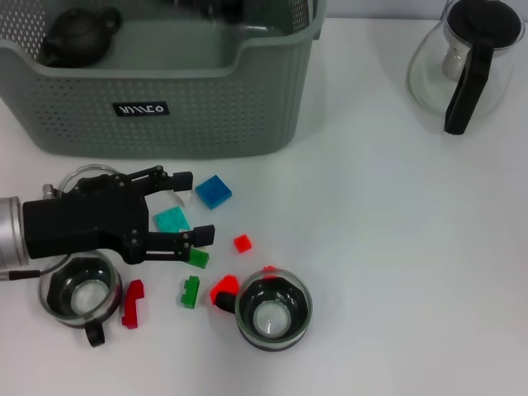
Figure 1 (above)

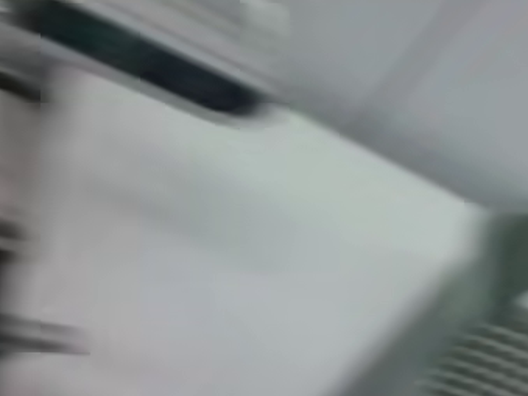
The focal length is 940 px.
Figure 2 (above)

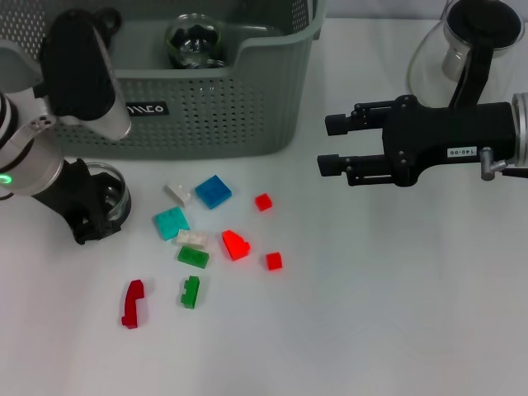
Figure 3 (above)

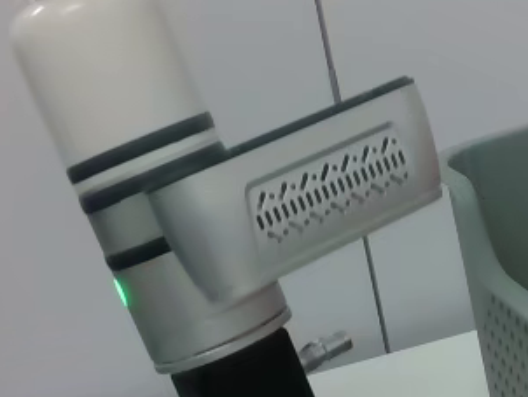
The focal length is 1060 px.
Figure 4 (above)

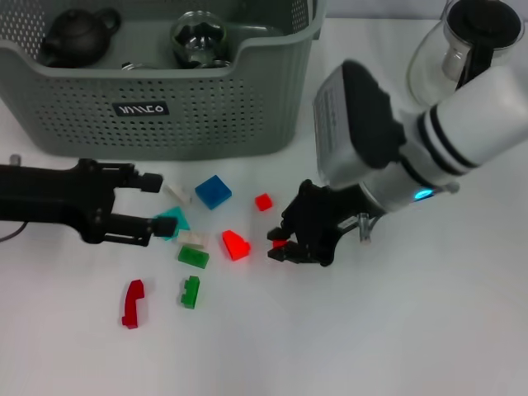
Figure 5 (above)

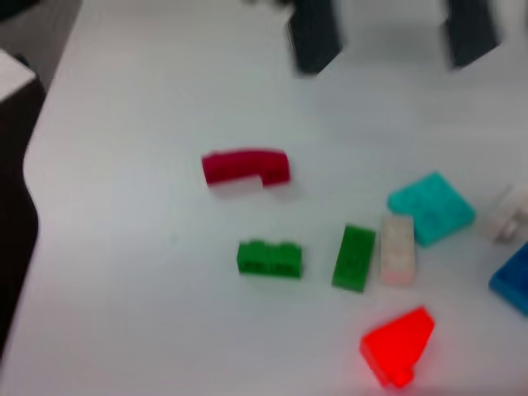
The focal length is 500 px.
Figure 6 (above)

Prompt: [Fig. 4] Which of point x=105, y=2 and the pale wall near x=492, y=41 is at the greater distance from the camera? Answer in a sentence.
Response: Of point x=105, y=2 and the pale wall near x=492, y=41, the one farther from the camera is the pale wall near x=492, y=41.

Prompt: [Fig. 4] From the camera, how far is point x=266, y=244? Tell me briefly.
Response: Point x=266, y=244 sits 37.8 cm from the camera.

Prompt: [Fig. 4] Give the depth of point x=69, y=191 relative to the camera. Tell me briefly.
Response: The camera is separated from point x=69, y=191 by 74.8 cm.

